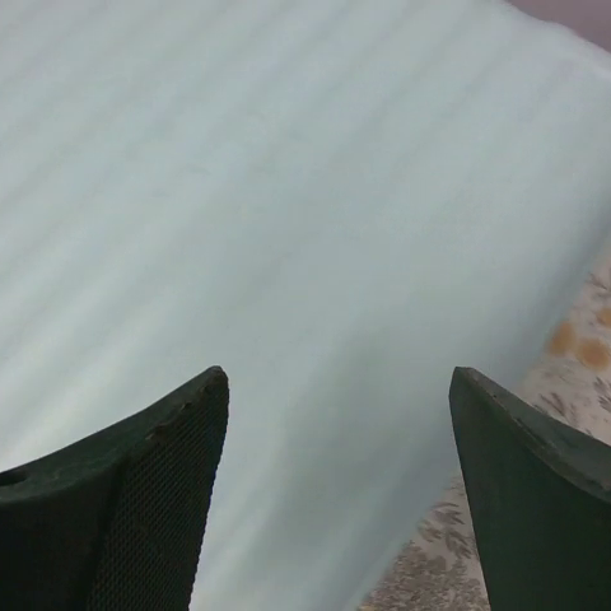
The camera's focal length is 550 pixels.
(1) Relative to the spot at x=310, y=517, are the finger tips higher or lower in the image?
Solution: higher
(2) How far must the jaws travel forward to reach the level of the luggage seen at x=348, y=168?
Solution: 15.2cm
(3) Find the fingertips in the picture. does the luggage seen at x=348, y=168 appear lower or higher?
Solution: higher
